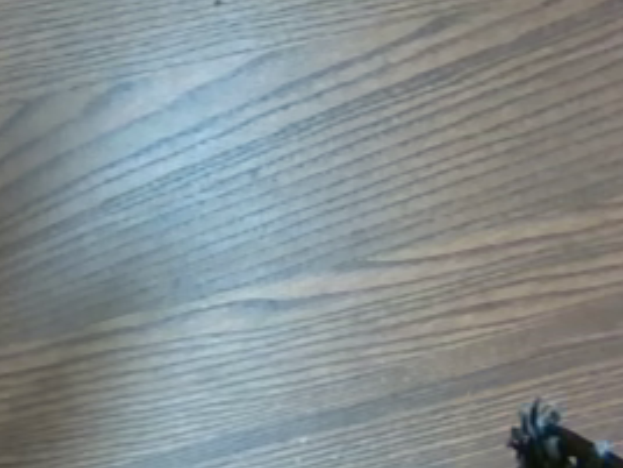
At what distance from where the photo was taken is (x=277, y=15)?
405 millimetres

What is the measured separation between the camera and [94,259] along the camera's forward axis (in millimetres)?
379

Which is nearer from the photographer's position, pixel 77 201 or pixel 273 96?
pixel 77 201

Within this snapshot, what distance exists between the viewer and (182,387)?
393mm

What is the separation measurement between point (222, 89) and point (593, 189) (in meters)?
0.217

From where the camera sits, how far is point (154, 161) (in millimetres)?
387

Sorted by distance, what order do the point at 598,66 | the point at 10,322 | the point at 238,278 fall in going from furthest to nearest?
the point at 598,66 → the point at 238,278 → the point at 10,322

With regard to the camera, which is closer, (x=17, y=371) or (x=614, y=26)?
(x=17, y=371)

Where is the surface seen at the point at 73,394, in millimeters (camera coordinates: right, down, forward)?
(-122, 83, 377)

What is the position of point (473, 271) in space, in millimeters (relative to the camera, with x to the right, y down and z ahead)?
(85, 20, 439)

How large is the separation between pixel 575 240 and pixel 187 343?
8.82 inches

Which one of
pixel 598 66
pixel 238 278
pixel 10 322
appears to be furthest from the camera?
pixel 598 66

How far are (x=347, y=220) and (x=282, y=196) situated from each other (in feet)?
0.124

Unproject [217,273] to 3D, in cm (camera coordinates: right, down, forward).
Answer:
(-5.0, 2.1, 39.8)

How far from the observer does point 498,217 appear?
0.443 metres

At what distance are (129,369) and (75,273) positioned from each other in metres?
0.057

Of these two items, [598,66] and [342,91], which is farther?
[598,66]

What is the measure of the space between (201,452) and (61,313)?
4.05 inches

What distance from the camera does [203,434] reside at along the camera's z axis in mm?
397

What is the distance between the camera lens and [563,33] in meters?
0.453

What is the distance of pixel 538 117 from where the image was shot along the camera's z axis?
44.9 cm

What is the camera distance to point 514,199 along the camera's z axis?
44.5 centimetres

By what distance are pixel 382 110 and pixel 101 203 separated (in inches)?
6.31
